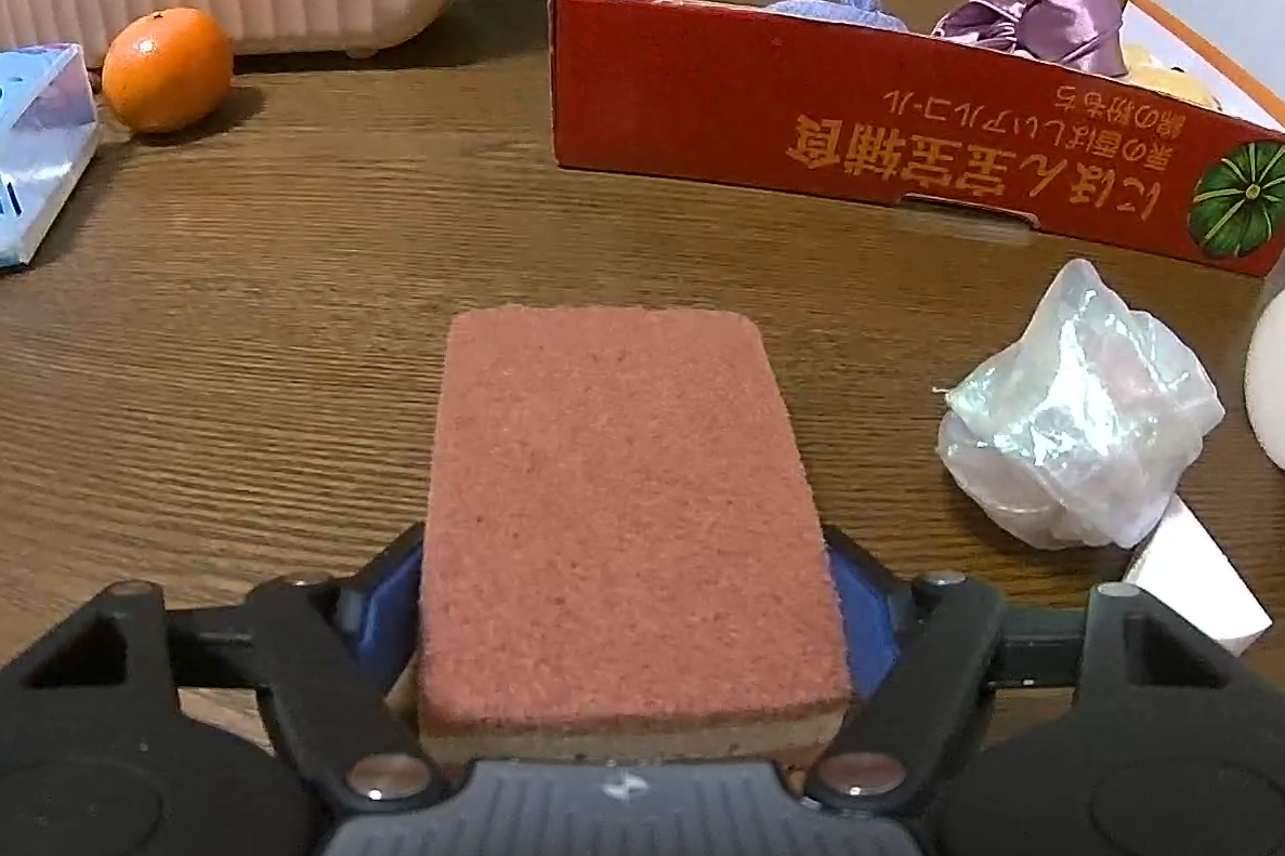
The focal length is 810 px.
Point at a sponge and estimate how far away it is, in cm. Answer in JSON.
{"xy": [630, 592], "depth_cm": 12.3}
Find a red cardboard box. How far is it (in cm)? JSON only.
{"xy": [672, 79], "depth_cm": 27.0}
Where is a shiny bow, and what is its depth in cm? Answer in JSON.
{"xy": [1069, 21], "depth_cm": 29.4}
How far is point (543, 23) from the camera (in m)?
0.430
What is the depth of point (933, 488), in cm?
18.9
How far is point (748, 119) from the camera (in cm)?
27.7
